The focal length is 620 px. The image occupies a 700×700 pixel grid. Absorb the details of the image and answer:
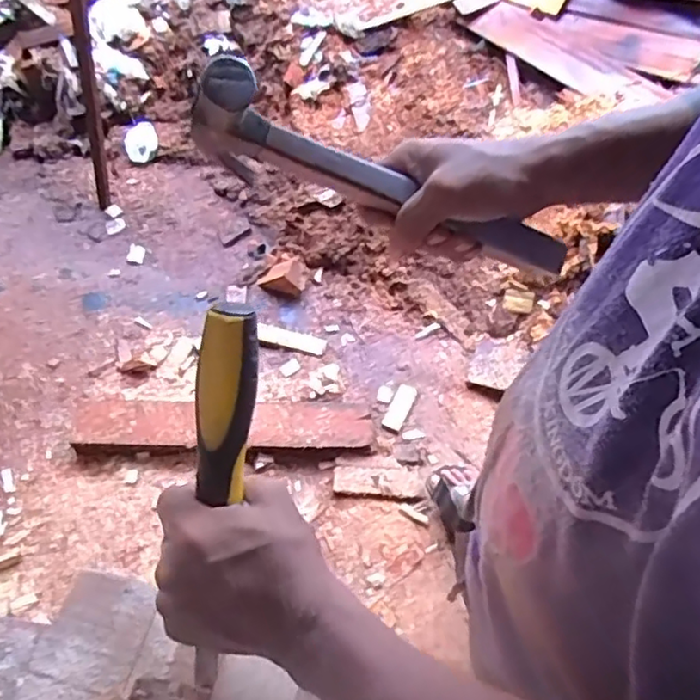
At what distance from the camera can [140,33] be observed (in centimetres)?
202.4

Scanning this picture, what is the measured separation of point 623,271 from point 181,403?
1.291 meters

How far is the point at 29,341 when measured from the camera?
1.635 m

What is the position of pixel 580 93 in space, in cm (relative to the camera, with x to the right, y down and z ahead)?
(62.9, -70.2, 171.0)

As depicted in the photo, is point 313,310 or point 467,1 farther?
point 467,1

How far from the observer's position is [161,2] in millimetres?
2019

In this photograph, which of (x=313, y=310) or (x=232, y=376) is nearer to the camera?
(x=232, y=376)

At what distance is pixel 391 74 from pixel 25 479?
1.489m

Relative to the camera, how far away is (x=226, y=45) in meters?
1.985

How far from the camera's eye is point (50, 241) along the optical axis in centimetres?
187.9

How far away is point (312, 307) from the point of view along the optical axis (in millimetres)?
1700

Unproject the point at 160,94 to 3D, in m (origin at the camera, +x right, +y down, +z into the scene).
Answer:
(-0.621, -0.838, 2.048)

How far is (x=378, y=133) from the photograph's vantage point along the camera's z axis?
5.705 feet

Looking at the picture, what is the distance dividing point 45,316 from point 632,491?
5.567 feet

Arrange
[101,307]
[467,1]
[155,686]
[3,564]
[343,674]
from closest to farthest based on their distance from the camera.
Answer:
1. [343,674]
2. [155,686]
3. [3,564]
4. [101,307]
5. [467,1]

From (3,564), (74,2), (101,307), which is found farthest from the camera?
(74,2)

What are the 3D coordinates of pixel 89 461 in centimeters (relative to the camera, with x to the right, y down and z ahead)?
(-60.8, 25.9, 145.6)

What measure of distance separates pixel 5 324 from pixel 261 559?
1.618 metres

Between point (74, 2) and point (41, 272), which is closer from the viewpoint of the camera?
point (41, 272)

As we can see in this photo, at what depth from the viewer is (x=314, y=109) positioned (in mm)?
1895

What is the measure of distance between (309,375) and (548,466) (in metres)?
1.278

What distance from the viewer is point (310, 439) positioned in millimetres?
1419

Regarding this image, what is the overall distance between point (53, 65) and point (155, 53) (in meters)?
0.356
